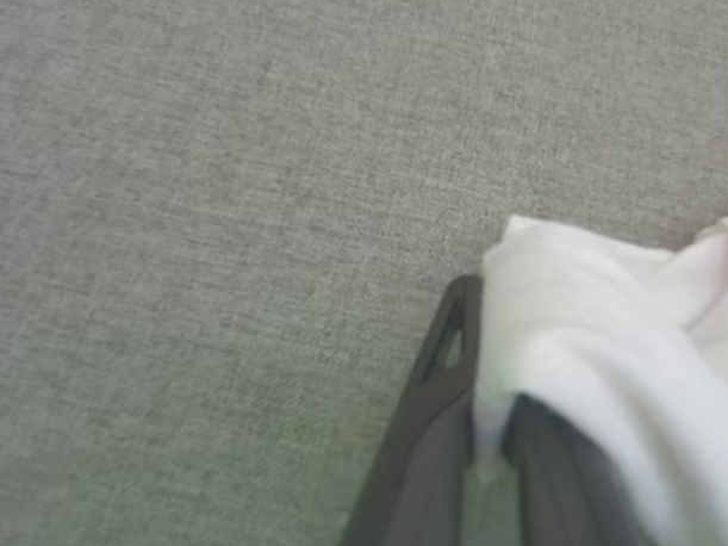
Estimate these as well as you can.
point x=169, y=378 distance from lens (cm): 11.5
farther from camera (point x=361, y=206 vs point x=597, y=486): point x=361, y=206
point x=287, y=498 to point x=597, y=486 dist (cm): 6.1
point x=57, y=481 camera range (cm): 11.0
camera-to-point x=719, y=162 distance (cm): 12.4
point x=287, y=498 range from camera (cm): 10.6
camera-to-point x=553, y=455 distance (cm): 6.7
